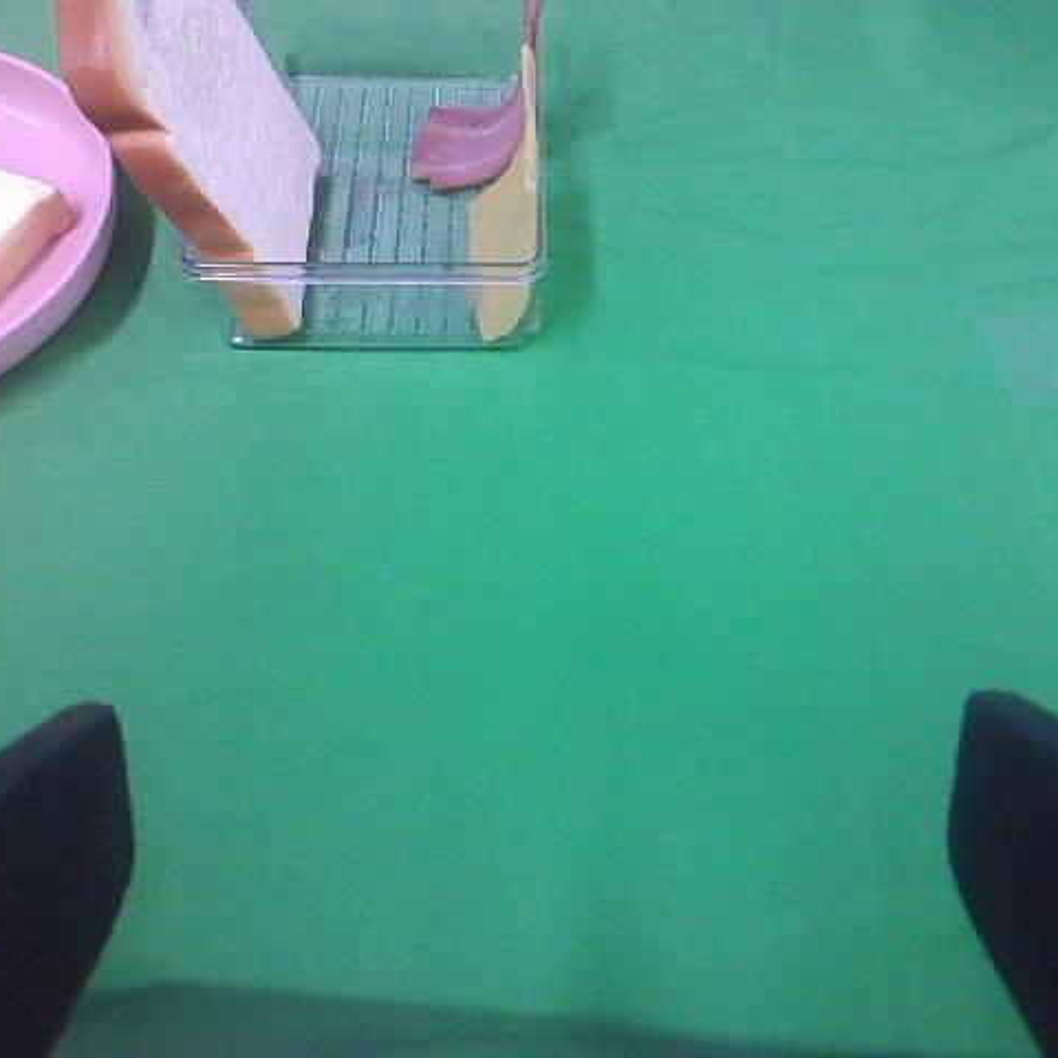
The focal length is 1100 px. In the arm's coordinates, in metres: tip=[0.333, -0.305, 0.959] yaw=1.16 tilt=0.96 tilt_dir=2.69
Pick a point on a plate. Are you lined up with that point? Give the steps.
Plate: at (67, 263)
Where the gripper would land if it went straight down: (473, 1055)
Error right in the image ≈ -0.166 m
Error up in the image ≈ 0.282 m
Image right, in the arm's axes = (cos(yaw), sin(yaw)) = (cos(1.16), sin(1.16)) = (0.399, 0.917)
Image up, in the arm's axes = (-sin(yaw), cos(yaw)) = (-0.917, 0.399)
Move = error right * image right + error up * image up = -0.166 * (0.399, 0.917) + 0.282 * (-0.917, 0.399) = (-0.325, -0.040) m
New position = tip + move = (0.333, -0.305) + (-0.325, -0.040) = (0.008, -0.345) m
Distance to move = sqrt((-0.325)^2 + (-0.040)^2) = 0.327 m
Lined up (within 0.02 m)? 0.327 >= 0.02, so no
